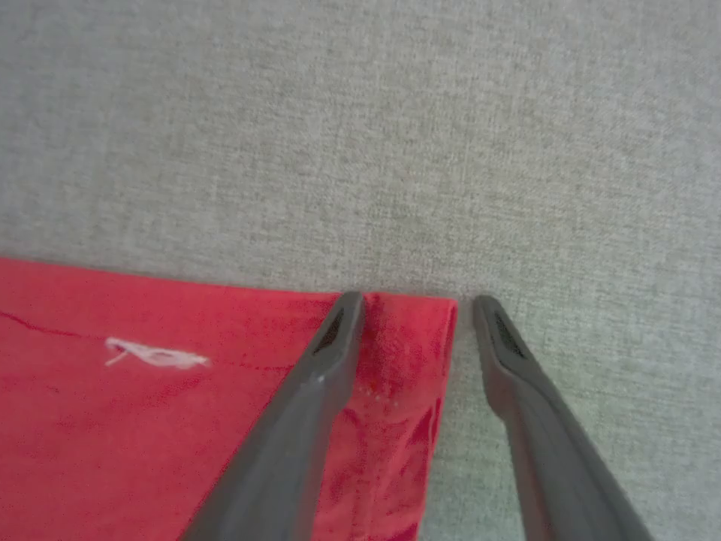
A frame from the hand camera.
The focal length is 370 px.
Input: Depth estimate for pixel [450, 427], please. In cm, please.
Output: around 9.9 cm
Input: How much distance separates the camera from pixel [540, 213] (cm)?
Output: around 9.7 cm
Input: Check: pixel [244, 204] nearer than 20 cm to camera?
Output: yes
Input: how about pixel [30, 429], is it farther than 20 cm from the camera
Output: no
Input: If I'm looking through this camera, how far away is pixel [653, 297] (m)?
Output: around 0.093 m
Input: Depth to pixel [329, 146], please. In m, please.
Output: around 0.103 m
